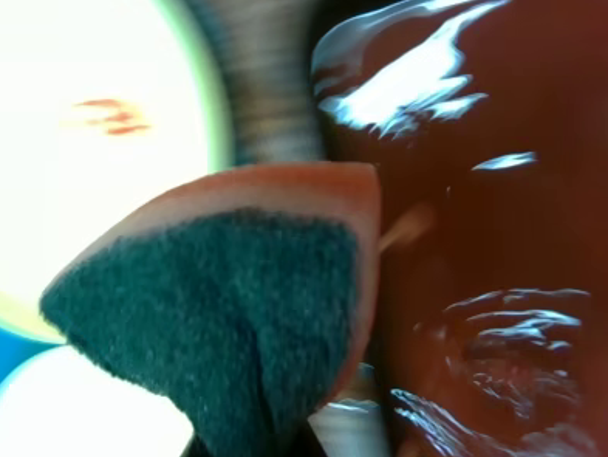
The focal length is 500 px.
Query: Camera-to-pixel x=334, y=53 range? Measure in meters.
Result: 0.196 metres
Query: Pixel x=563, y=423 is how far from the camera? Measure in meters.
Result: 0.202 metres
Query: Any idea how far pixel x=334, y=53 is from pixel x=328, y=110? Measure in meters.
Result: 0.022 metres
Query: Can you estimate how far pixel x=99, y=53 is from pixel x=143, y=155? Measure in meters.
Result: 0.046 metres
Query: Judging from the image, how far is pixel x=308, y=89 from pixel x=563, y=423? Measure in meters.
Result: 0.163 metres
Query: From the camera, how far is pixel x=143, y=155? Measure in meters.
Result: 0.213 metres
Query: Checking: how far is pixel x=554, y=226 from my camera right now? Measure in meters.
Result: 0.190 metres
